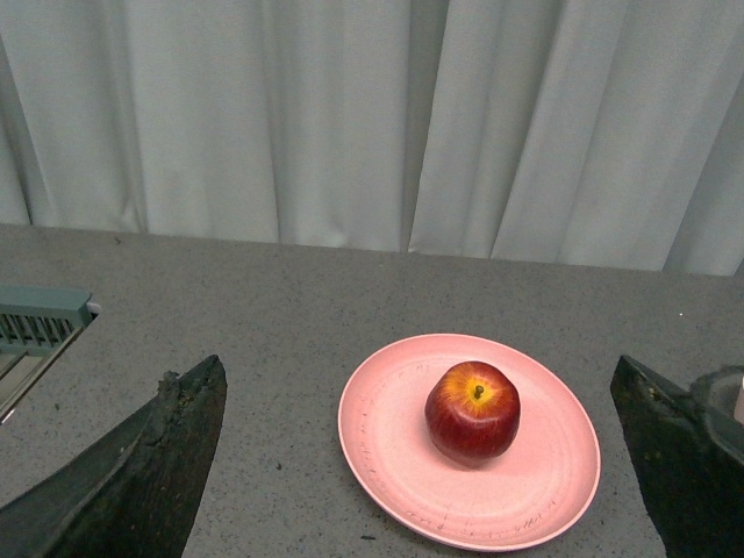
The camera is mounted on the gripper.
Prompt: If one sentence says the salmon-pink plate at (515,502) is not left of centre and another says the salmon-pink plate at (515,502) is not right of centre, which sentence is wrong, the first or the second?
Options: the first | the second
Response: the second

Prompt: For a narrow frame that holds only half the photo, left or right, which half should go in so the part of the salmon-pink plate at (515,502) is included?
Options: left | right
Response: right

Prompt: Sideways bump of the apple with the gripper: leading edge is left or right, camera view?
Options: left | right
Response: right

